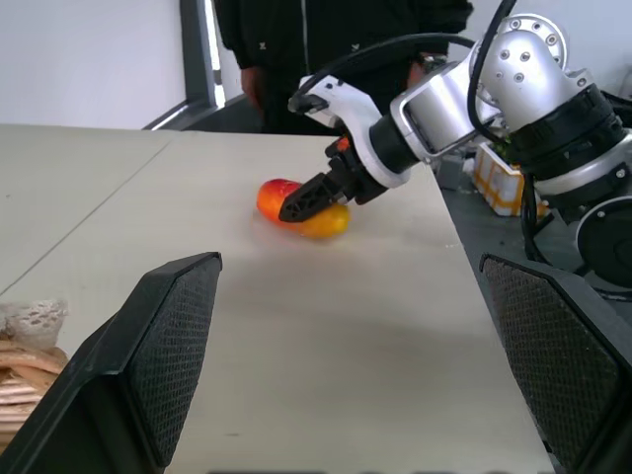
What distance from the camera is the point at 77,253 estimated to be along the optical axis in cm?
35.8

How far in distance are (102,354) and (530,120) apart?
273mm

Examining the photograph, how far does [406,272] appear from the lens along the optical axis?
335 millimetres

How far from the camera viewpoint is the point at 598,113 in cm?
24.0

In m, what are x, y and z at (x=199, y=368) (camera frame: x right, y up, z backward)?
(-0.025, -0.029, -0.085)

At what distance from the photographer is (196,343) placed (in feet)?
0.271

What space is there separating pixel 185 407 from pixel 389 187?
0.272m

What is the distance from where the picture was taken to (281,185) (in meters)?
0.399

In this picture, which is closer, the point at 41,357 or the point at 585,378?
the point at 585,378

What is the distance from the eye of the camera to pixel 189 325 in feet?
0.260

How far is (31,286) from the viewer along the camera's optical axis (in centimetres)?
31.7

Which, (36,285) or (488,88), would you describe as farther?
(36,285)

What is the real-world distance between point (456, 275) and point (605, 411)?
28.5cm

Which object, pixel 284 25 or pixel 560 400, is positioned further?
pixel 284 25

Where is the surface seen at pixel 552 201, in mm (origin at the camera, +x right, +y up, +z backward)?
(166, 25, -271)

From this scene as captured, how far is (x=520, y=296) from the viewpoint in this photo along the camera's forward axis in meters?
0.084

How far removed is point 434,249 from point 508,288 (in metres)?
0.286

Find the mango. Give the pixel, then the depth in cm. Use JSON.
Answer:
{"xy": [322, 219], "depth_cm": 36.0}
